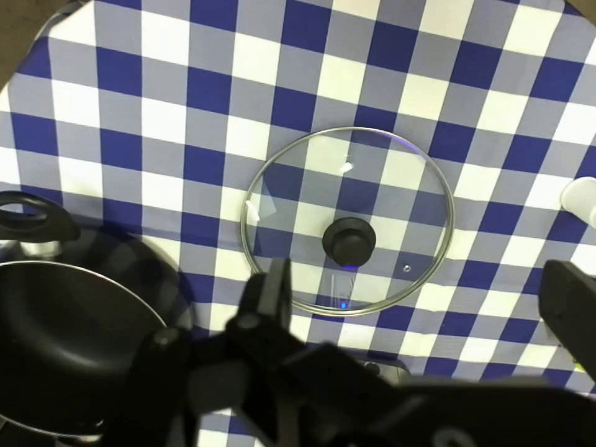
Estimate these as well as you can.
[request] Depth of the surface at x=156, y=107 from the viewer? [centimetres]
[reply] 47.8 cm
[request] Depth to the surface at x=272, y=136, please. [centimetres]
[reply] 48.8 cm
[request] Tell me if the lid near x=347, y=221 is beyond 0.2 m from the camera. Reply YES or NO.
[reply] YES
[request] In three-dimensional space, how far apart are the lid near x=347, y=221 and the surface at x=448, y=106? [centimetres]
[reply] 16.0 cm
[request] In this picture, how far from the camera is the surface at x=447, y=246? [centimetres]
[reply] 53.3 cm
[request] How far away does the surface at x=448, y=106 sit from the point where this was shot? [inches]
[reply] 18.2 in
